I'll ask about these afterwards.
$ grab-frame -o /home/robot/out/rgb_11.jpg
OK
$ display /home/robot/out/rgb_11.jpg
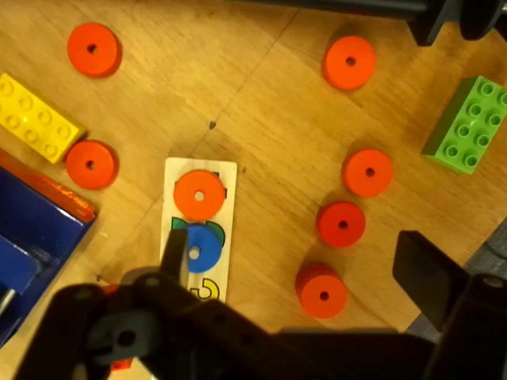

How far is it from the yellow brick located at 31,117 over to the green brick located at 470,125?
~30.9 cm
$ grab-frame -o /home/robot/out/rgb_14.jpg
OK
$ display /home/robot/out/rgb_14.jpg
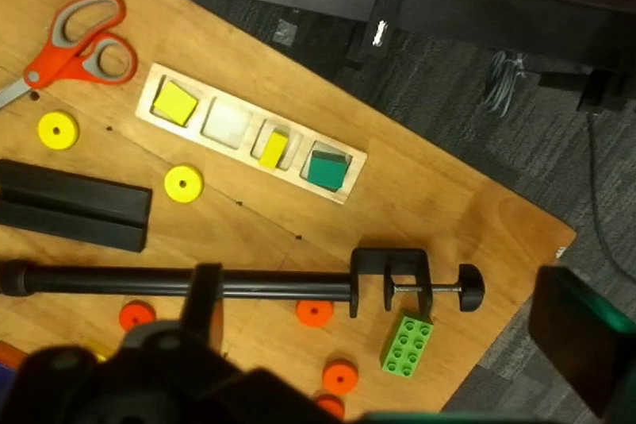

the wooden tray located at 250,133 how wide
~5.3 cm
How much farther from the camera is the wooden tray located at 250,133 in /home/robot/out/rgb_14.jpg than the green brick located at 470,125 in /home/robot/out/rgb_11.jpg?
26.5 cm
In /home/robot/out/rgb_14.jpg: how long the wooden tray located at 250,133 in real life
~21.5 cm
